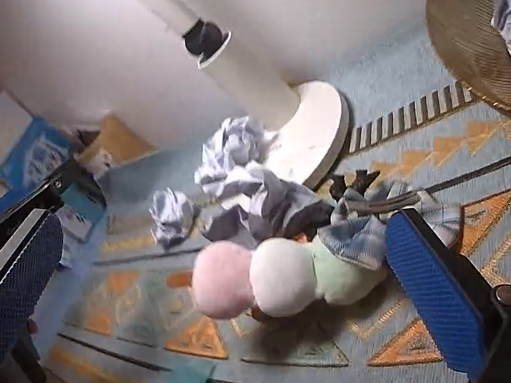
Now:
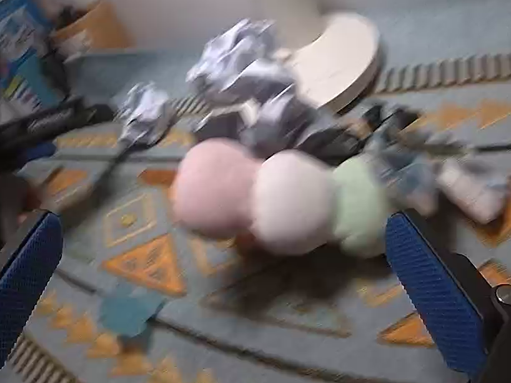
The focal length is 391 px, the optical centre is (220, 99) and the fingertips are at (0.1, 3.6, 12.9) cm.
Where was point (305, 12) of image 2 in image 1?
[277, 94]
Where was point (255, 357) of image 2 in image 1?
out of view
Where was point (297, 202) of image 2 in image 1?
[282, 277]
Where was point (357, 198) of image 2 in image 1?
[325, 265]
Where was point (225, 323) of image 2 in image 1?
[259, 373]
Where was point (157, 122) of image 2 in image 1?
[182, 221]
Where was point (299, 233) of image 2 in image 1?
[288, 300]
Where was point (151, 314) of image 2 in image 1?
[207, 377]
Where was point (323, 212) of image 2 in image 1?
[303, 280]
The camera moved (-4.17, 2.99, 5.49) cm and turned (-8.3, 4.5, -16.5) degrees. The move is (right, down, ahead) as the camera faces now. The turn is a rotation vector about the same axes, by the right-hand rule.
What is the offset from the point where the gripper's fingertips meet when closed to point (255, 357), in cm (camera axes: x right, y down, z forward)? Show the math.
In image 1: out of view, so can't triangulate
Estimated depth ≈ 15.5 cm
Right of the camera ≈ 1.6 cm
Down from the camera ≈ 12.2 cm
From the fingertips = (right, down, depth) − fingertips = (1.6, 12.2, 15.5) − (0.1, 3.6, 12.9) = (1.5, 8.6, 2.6) cm
Between the fingers? no
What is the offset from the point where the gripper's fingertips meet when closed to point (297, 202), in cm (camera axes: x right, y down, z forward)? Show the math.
In image 1: (282, 277)
Lens distortion: large, but it mostly cancels out here
With the camera's turn undone = (282, 277) rotated by (8.3, -4.5, 16.5) degrees = (207, 218)
Shift in x = 207 − 297 = -90 px
Pixels from centre = 207 − 220 = -13 px
Depth = (focal length × move right − pixels from centre × move ahead) / shift = (391 × (-4.17) − (-13) × 5.49) / (-90) = (-1630.47 − (-71.37)) / (-90) = -1559.1 / (-90) = 17.3 cm
Right of the camera ≈ 3.5 cm
Down from the camera ≈ 4.7 cm
From the fingertips = (right, down, depth) − fingertips = (3.5, 4.7, 17.3) − (0.1, 3.6, 12.9) = (3.4, 1.1, 4.4) cm
Between the fingers? no
